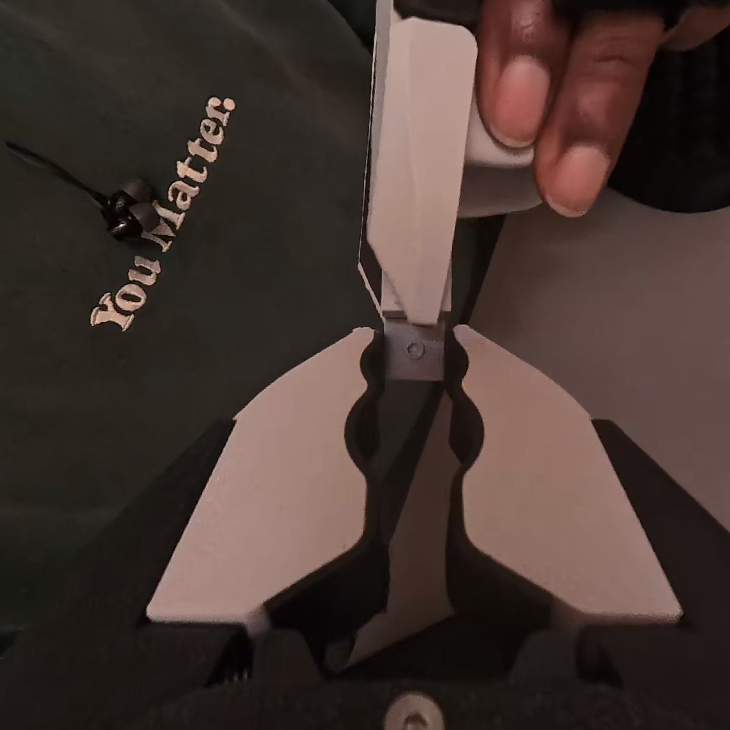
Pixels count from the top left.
distance from camera to the spot at (536, 331)? [mm] Tell me briefly. Answer: Approximately 285 millimeters.
Is it the spot at (410, 292) or the spot at (713, 417) that's farther from the camera? Answer in a sentence. Answer: It would be the spot at (713, 417).
The spot at (51, 254) from the spot at (449, 338), distance? [mm] Answer in a sentence. Answer: I get 194 millimeters.
Say the depth of the spot at (252, 23). [mm] Tell me briefly. Answer: Approximately 277 millimeters.
what depth is the spot at (449, 338) at
[mm] Tell me briefly. Answer: Somewhere near 119 millimeters.
How far does the camera sit from the spot at (505, 564)? [mm] Tell me briefly. Answer: Depth: 67 millimeters.
what is distance of the spot at (51, 254) to the camera
[mm] Answer in a sentence. Answer: The spot at (51, 254) sits about 233 millimeters away.
how far between the spot at (410, 292) and the spot at (536, 331)
[mm] Tell me briefly. Answer: Around 201 millimeters, point to point.
